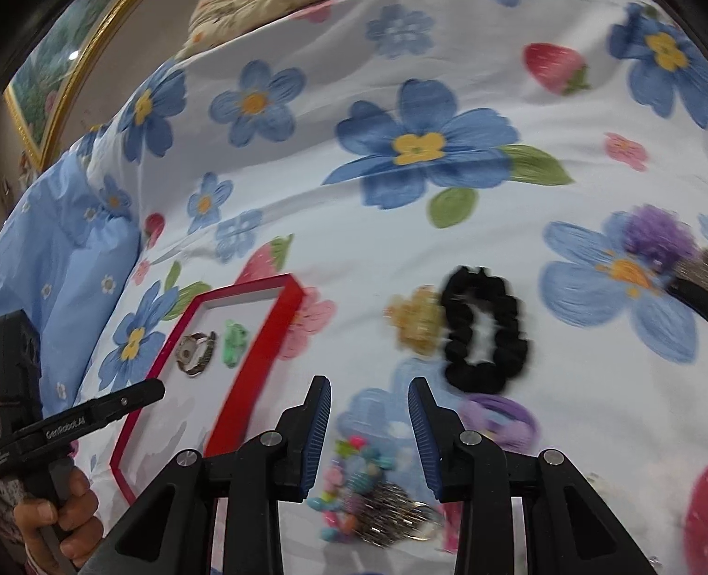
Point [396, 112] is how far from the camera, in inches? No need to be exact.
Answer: Point [396, 112] sits about 15 inches away.
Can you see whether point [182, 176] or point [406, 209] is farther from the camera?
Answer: point [182, 176]
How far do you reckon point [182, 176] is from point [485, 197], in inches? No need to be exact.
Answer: It comes to 23 inches.
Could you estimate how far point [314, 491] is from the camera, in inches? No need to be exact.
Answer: Somewhere near 6 inches.
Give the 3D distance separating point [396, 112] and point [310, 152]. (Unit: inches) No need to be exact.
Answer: approx 6 inches
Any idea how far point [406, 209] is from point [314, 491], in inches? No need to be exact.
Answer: They're about 11 inches apart.
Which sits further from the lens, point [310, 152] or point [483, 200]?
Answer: Point [310, 152] lies farther out.
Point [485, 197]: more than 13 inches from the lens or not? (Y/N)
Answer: N.
